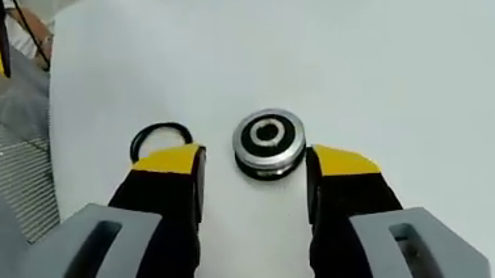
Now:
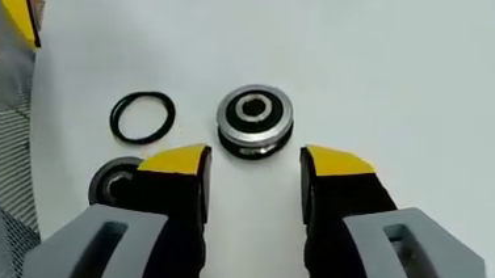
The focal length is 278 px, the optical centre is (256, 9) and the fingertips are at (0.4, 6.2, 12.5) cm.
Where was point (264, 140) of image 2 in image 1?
[279, 162]
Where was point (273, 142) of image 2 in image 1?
[287, 163]
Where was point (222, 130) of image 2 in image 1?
[239, 155]
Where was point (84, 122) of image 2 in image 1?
[104, 154]
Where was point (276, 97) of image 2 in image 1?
[288, 120]
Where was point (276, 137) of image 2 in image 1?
[290, 158]
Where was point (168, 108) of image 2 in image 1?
[185, 137]
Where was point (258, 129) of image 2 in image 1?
[272, 152]
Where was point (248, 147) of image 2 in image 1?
[265, 169]
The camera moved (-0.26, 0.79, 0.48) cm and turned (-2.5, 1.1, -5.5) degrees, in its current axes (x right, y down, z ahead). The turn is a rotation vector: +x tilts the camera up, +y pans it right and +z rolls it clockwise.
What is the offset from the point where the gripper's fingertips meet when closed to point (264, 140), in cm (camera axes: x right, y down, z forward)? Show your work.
Same point in image 1: (279, 162)
Lens distortion: too large to triangulate
Depth by eye ≈ 13.1 cm
Right of the camera ≈ 0.4 cm
Down from the camera ≈ 6.7 cm
Offset = (right, down, depth) - fingertips = (0.4, 6.7, 13.1) - (0.4, 6.2, 12.5) = (0.0, 0.5, 0.6) cm
Between the fingers? maybe
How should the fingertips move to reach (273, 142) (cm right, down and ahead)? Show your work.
Same point in image 1: (287, 163)
Lens distortion: too large to triangulate
Depth by eye ≈ 13.4 cm
Right of the camera ≈ 0.9 cm
Down from the camera ≈ 7.0 cm
Offset = (right, down, depth) - fingertips = (0.9, 7.0, 13.4) - (0.4, 6.2, 12.5) = (0.5, 0.8, 0.9) cm
Between the fingers? maybe
